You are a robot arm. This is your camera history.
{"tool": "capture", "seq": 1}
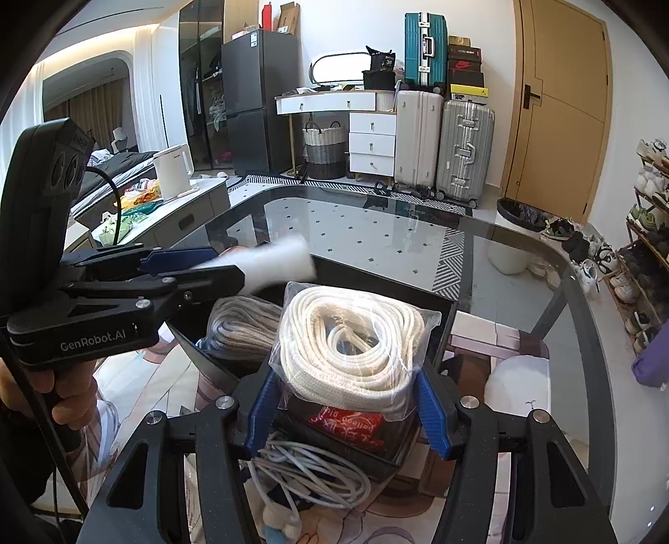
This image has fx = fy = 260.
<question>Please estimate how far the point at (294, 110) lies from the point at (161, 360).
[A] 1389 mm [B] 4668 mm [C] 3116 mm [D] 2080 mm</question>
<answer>[D]</answer>
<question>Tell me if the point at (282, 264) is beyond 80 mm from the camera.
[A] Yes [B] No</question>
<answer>[A]</answer>
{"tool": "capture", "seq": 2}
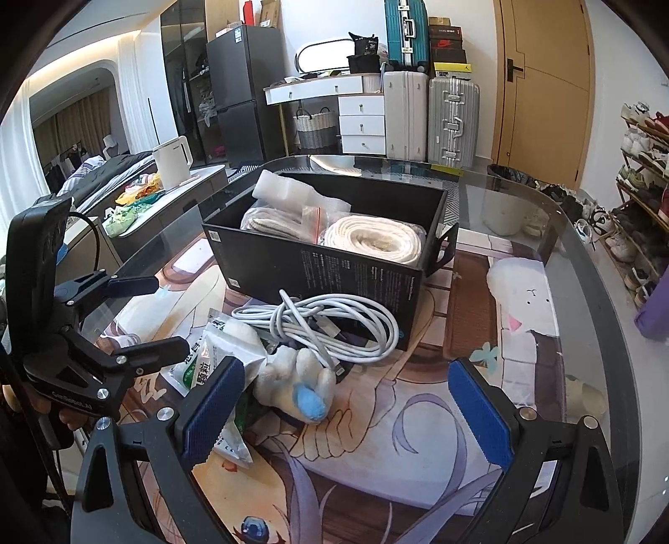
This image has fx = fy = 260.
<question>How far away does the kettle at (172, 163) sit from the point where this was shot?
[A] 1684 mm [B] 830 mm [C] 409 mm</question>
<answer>[B]</answer>
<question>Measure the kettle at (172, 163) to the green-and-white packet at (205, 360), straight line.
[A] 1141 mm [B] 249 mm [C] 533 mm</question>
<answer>[A]</answer>
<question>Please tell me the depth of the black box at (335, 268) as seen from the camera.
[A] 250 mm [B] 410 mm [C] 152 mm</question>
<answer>[C]</answer>
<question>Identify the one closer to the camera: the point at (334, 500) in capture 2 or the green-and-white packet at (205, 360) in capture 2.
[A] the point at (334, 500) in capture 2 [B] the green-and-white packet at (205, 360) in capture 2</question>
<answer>[A]</answer>
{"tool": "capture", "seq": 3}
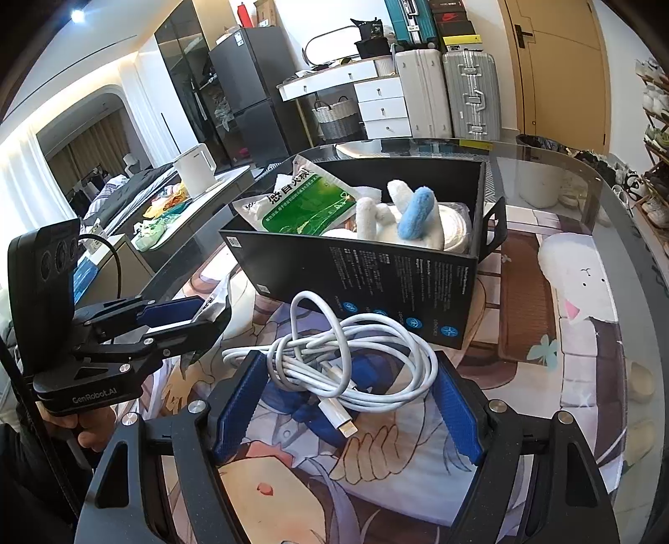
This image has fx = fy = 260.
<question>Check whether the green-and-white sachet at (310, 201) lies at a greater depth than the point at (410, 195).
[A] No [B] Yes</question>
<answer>[B]</answer>
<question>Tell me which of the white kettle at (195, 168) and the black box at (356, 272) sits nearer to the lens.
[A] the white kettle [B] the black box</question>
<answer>[B]</answer>
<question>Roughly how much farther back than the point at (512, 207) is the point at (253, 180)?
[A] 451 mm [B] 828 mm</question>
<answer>[B]</answer>
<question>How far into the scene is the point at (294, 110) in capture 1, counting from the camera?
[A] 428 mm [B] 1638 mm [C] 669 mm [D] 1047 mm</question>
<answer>[B]</answer>
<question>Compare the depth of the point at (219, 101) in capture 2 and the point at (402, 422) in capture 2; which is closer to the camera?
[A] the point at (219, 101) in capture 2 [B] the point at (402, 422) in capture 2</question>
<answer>[B]</answer>
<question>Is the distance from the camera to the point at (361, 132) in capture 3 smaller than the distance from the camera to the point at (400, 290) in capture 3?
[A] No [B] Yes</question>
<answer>[A]</answer>
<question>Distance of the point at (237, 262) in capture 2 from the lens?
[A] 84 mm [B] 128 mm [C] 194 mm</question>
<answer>[C]</answer>
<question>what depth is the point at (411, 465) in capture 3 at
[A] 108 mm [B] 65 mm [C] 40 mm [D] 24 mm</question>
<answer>[A]</answer>
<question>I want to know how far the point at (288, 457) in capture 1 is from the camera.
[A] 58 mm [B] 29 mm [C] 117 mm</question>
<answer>[C]</answer>
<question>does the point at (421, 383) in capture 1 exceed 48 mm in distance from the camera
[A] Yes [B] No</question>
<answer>[A]</answer>
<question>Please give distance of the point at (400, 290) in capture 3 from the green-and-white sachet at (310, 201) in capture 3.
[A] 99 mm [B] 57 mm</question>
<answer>[A]</answer>
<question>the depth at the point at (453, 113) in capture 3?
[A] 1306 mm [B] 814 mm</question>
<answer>[A]</answer>
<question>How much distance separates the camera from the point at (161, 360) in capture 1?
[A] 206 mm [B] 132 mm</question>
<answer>[A]</answer>
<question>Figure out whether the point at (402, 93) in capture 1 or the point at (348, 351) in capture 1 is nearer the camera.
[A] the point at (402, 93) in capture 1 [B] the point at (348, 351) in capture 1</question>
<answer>[B]</answer>
